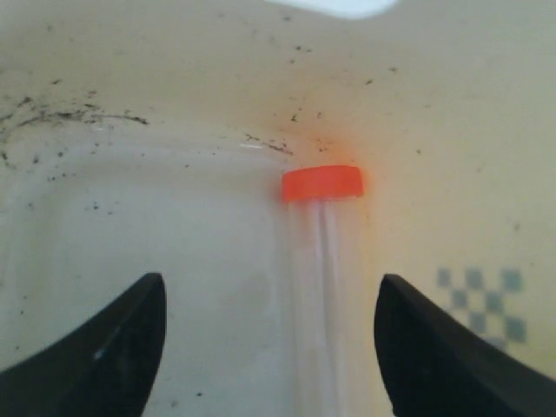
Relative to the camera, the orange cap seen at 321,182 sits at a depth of 18.4 centimetres.
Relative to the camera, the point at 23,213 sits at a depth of 17.1 centimetres.
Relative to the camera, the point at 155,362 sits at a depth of 10.0 centimetres.
